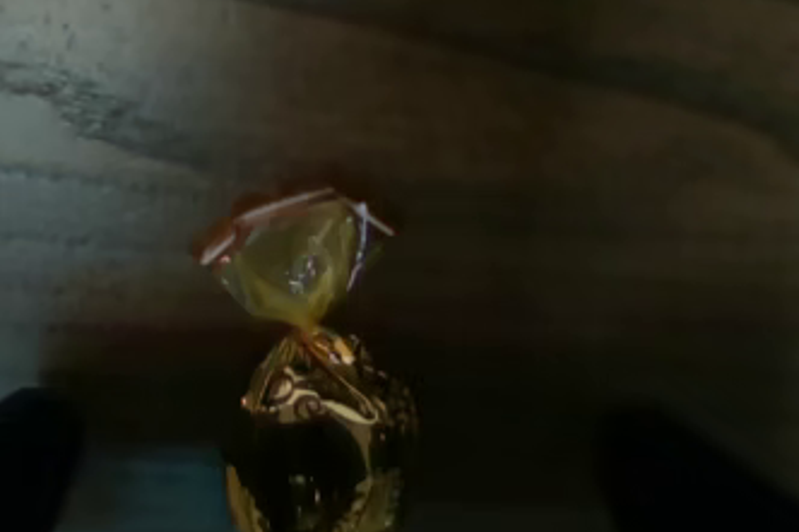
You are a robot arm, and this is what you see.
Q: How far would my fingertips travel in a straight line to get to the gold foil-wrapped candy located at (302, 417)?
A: Around 1.2cm.
